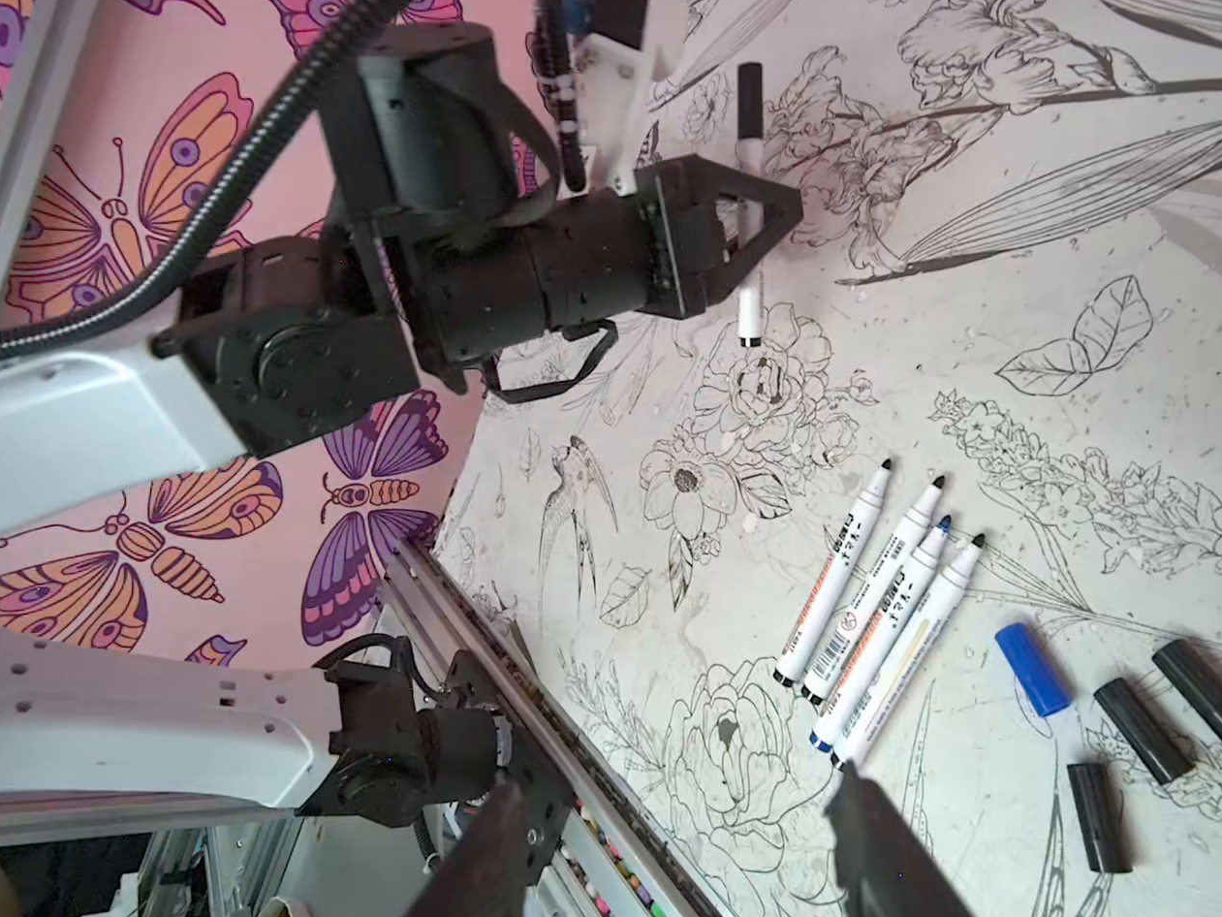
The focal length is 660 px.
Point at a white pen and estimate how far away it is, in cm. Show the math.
Location: (854, 532)
Opposite edges: (783, 684), (890, 460)
Size in pixels = √((890 − 783)² + (684 − 460)²) = 248 px
True size ≈ 12.4 cm
Depth = focal length × true size / size in pixels = 660 × 12.4 / 248 = 33.0 cm
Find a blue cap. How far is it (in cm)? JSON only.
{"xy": [1048, 694], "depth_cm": 26.3}
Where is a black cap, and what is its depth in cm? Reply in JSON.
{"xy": [1183, 666], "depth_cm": 23.5}
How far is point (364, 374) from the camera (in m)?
0.26
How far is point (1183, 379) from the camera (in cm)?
26.5
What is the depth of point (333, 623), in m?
0.73
